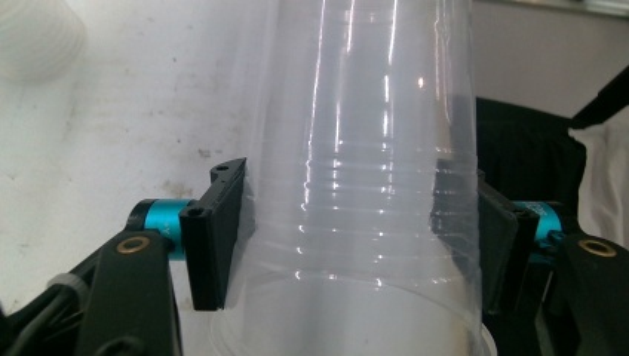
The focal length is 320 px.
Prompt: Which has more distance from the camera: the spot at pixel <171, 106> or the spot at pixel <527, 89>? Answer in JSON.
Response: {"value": "spot at pixel <527, 89>"}

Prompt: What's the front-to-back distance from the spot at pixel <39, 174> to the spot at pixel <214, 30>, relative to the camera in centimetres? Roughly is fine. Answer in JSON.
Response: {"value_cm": 4}

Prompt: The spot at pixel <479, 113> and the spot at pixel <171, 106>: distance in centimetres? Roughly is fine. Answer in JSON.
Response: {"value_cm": 39}

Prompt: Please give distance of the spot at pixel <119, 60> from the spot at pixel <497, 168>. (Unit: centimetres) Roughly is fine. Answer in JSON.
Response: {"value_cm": 38}

